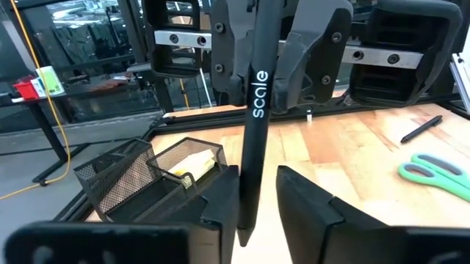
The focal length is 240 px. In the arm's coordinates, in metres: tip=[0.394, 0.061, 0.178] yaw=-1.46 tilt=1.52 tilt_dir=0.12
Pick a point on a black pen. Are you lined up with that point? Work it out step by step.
Black pen: at (268, 19)
Going straight down, the gripper lands at: (259, 175)
Gap right in the picture ≈ 0.013 m
Gap up in the picture ≈ 0.005 m
Picture right, in the arm's axes = (cos(yaw), sin(yaw)) = (cos(-1.46), sin(-1.46)) = (0.111, -0.994)
Picture up, in the arm's axes = (-sin(yaw), cos(yaw)) = (0.994, 0.111)
Move = gap right × picture right + gap up × picture up = 0.013 × (0.111, -0.994) + 0.005 × (0.994, 0.111) = (0.006, -0.012) m
New position = tip + move = (0.394, 0.061) + (0.006, -0.012) = (0.400, 0.049) m
Distance to move = √(0.006² + (-0.012)²) = 0.013 m
Lined up (within 0.02 m)? 0.013 < 0.02, so yes
